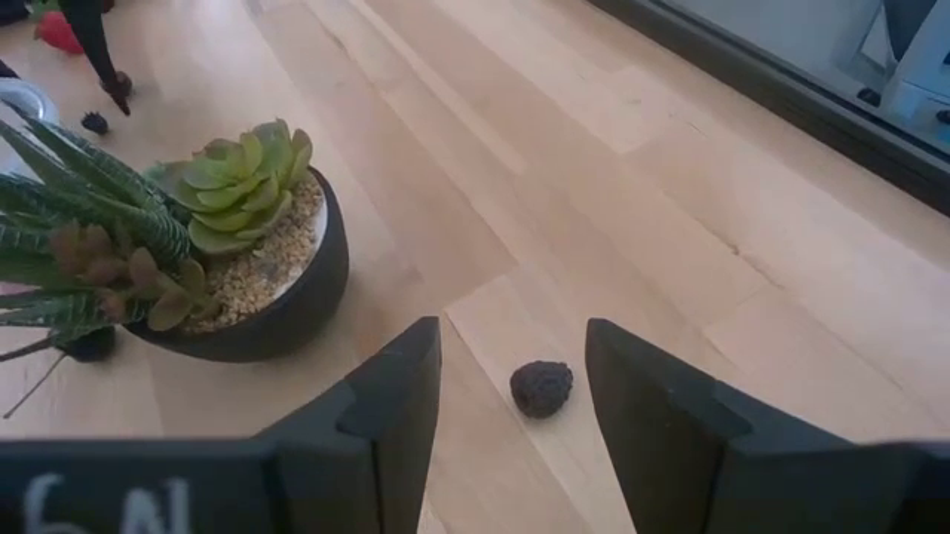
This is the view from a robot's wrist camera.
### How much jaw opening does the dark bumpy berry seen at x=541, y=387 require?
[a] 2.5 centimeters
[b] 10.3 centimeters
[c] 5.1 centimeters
a

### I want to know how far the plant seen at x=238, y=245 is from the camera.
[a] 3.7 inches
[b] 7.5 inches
b

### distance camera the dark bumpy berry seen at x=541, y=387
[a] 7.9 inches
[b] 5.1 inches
a

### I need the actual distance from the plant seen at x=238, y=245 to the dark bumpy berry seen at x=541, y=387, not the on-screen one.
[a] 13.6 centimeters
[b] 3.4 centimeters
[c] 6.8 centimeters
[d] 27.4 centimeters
a

